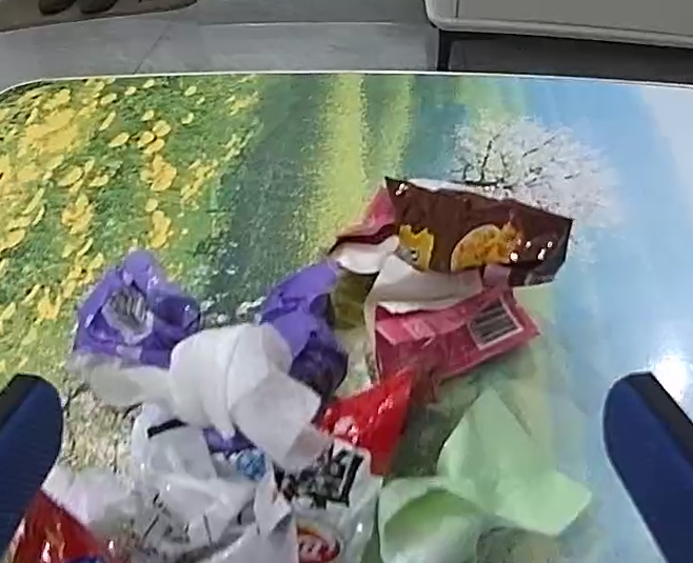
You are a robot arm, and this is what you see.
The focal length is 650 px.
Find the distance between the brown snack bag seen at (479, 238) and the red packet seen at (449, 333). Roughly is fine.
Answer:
My estimate is 5 centimeters.
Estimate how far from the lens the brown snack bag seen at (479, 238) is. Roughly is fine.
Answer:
Its depth is about 22 centimeters.
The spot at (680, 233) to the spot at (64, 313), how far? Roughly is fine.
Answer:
About 32 centimeters.
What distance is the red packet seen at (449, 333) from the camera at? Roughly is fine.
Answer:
Estimated at 25 centimeters.
